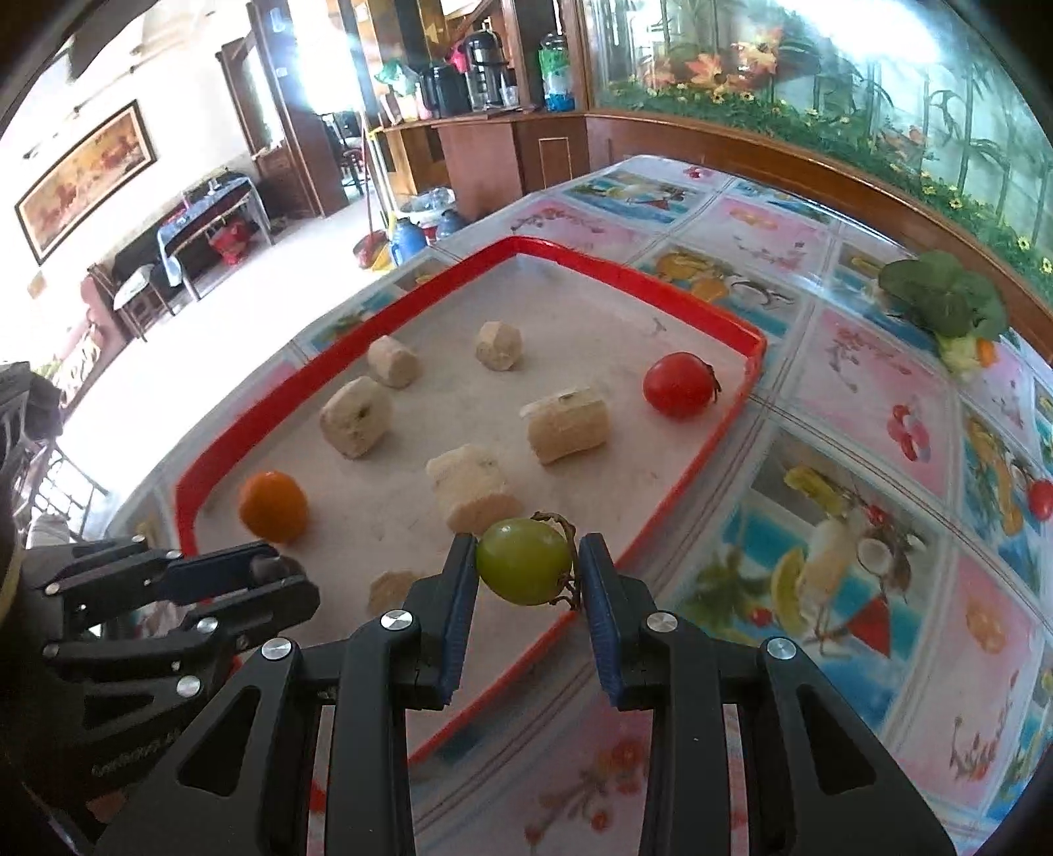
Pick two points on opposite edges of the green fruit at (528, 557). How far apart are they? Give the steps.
Real span: about 2.5 cm
Endpoints: (528, 517), (528, 606)
Span in the image = 606 - 517 = 89 px
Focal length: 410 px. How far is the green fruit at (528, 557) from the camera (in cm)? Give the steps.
Distance from the camera = focal length * real span / span in the image = 410 * 2.5 / 89 = 11.5 cm
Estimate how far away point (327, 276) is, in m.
2.06
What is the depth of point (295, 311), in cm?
188.2
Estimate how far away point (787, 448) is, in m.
0.17
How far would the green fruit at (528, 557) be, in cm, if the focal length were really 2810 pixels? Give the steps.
Distance from the camera = focal length * real span / span in the image = 2810 * 2.5 / 89 = 78.9 cm
